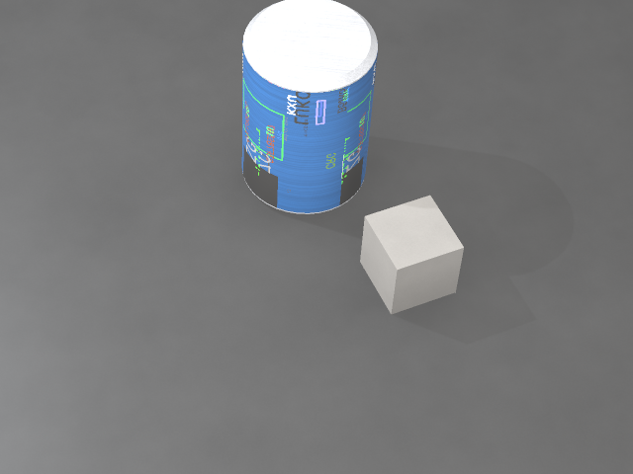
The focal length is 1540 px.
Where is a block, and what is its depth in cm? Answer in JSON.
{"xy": [410, 254], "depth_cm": 83.6}
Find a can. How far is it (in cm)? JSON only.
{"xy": [307, 104], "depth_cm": 82.7}
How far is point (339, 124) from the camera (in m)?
0.846
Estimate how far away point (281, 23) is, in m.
0.846
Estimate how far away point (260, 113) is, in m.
0.848
